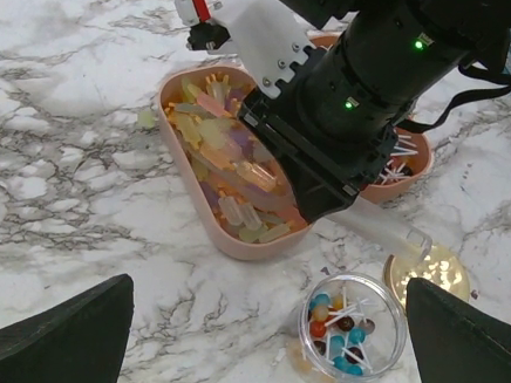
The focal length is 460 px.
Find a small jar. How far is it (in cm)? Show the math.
Position in the image: (349, 328)
Opposite edges: (297, 373), (392, 294)
Apparent size = √((392 - 297)² + (373 - 294)²) = 124 px
Physical size ≈ 11.1 cm
Distance from the camera = focal length · physical size / apparent size = 460 · 11.1 / 124 = 41.2 cm
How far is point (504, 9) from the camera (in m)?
0.17
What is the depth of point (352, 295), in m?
0.42
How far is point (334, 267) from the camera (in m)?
0.43
